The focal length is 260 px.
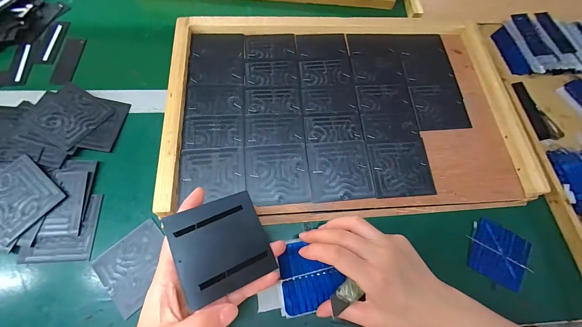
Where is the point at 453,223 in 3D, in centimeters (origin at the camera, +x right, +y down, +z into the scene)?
(22.0, 8.1, 34.9)

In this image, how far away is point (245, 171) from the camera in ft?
1.068

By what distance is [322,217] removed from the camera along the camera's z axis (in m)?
0.337

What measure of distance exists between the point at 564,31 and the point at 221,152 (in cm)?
61.9

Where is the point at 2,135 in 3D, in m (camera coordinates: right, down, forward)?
(-0.372, -0.036, 0.333)

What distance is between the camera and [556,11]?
490 millimetres

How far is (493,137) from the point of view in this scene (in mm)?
365

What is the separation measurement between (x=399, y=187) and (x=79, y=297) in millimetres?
397

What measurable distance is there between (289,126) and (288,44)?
0.147 meters

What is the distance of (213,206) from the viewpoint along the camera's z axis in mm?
243

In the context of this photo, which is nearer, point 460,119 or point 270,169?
point 270,169

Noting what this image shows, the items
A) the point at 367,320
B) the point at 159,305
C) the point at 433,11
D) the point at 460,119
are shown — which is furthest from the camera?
the point at 433,11

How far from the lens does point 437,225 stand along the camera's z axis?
348 mm

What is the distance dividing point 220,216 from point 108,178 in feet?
0.662

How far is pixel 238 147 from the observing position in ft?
1.102

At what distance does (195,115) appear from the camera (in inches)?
13.79

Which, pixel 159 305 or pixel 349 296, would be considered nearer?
pixel 159 305

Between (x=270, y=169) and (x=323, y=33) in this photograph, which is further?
(x=323, y=33)

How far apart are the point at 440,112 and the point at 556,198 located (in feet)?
0.616

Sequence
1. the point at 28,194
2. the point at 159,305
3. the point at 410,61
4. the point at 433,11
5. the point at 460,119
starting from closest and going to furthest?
the point at 159,305, the point at 28,194, the point at 460,119, the point at 410,61, the point at 433,11

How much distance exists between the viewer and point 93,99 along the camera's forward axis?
0.372m

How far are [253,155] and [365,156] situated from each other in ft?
0.483

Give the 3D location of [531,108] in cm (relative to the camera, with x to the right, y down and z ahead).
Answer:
(37.5, -8.5, 40.1)
